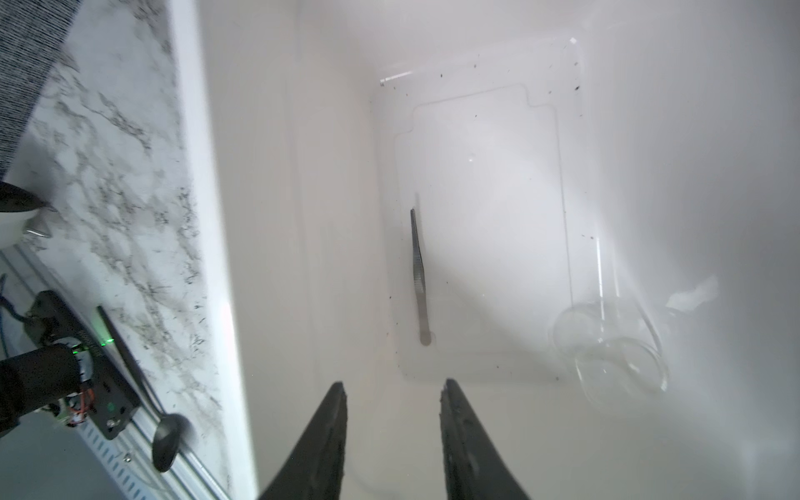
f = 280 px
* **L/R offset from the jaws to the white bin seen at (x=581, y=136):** 15.9 cm right
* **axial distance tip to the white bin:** 17.2 cm
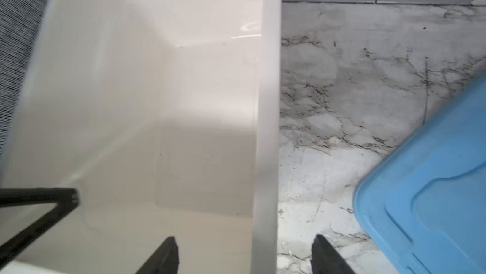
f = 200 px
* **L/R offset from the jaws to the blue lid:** 22.0 cm right
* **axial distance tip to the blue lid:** 9.7 cm
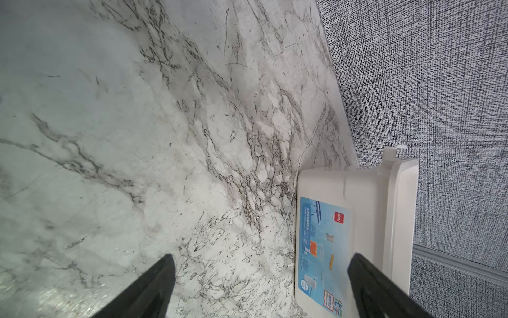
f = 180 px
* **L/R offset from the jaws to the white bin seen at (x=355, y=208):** 14.6 cm right
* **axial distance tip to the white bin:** 15.1 cm
